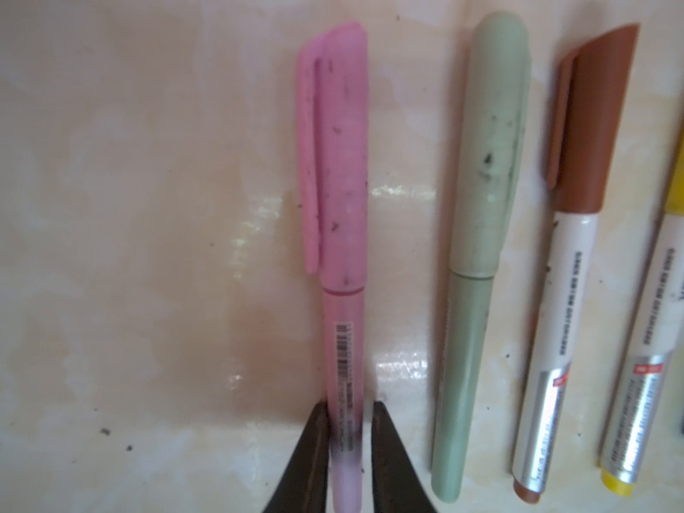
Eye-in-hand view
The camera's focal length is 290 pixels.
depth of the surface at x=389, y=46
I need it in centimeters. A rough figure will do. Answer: The surface at x=389, y=46 sits about 7 cm away.
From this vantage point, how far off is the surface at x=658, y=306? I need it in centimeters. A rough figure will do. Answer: Looks like 9 cm.
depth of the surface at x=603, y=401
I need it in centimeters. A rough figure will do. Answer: The depth is 11 cm.
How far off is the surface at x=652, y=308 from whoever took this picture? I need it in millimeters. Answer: I'd estimate 92 mm.
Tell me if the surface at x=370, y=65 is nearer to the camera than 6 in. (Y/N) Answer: Y.
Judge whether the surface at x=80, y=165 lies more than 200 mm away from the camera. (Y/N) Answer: N.
